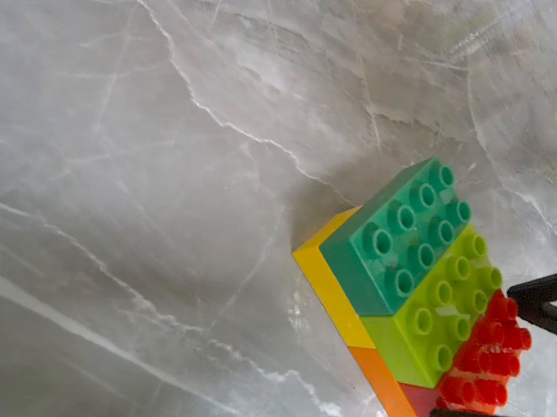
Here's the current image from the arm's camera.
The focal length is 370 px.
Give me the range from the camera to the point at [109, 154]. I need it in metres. 0.132m
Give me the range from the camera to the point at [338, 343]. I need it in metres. 0.162m
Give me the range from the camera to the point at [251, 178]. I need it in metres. 0.158m
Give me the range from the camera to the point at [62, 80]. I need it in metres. 0.131m
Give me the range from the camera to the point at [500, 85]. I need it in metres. 0.280m
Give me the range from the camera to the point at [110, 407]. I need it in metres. 0.114m
